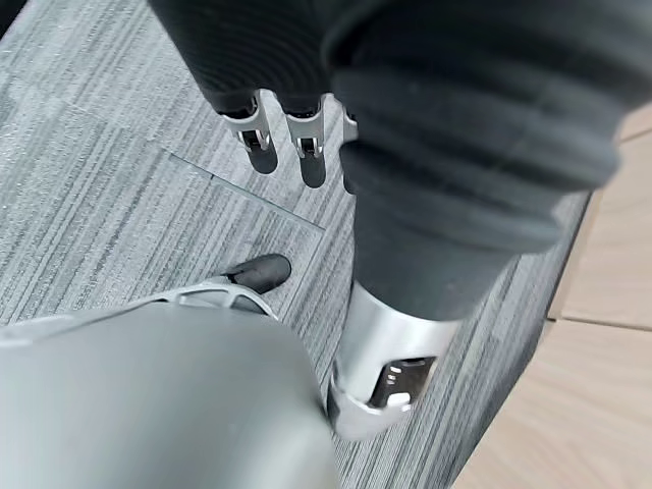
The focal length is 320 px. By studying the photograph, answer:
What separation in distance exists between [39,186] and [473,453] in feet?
3.038

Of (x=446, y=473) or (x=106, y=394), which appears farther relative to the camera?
(x=446, y=473)

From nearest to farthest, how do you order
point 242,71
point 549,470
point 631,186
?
point 242,71
point 549,470
point 631,186

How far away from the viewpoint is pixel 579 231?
2.272 feet

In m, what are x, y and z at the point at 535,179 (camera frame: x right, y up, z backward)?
(0.031, 0.013, -0.049)

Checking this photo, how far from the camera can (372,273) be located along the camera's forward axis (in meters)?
0.070

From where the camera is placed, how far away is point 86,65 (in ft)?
1.829

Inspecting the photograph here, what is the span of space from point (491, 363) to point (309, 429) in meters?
0.636

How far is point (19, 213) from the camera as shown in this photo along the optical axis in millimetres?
528

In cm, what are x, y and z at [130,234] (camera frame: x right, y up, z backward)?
(-35.0, 4.8, -55.5)

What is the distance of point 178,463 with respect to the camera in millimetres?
105

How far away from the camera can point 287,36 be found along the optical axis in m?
0.068

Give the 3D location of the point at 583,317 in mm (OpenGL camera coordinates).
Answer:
(457, -101, -590)

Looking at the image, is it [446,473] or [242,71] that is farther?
[446,473]

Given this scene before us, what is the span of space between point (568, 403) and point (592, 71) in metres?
0.667

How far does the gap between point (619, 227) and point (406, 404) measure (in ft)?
2.395

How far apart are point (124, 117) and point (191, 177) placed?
0.150 meters

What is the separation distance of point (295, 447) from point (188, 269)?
511 mm

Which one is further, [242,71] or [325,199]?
[325,199]

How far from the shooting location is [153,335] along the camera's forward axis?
6.47 inches

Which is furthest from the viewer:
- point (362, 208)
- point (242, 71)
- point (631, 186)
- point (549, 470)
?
point (631, 186)

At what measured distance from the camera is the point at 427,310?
0.069m

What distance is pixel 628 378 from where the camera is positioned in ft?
1.558
